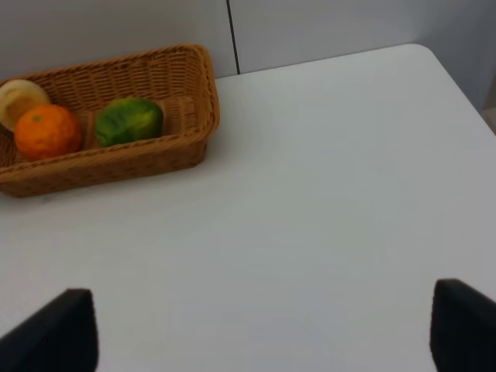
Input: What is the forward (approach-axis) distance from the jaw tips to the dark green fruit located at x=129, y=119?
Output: It's 420 millimeters.
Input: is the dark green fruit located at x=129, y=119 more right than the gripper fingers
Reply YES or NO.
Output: NO.
